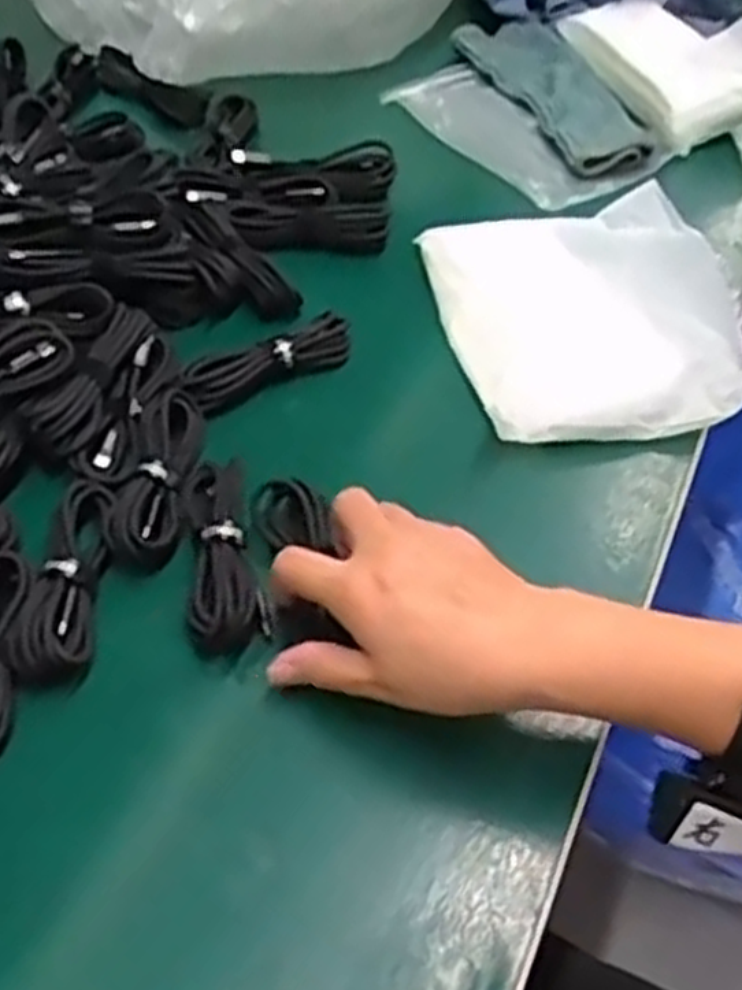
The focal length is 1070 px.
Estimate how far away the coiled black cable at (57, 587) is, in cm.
50.7
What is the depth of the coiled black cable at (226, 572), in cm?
51.9
